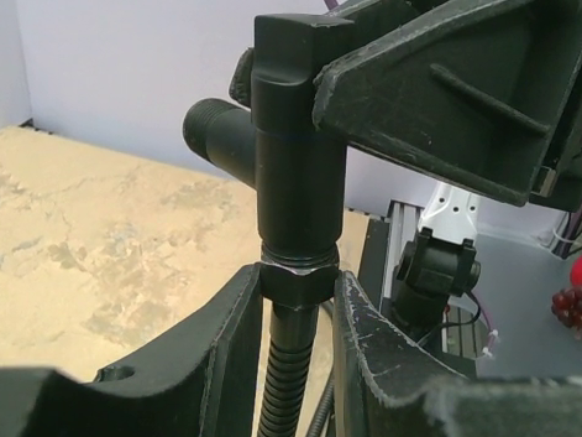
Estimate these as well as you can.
depth of point column 407, row 53: 0.110m
depth of point column 183, row 224: 0.756m
depth of point column 11, row 147: 0.872m
depth of point column 324, row 217: 0.124m
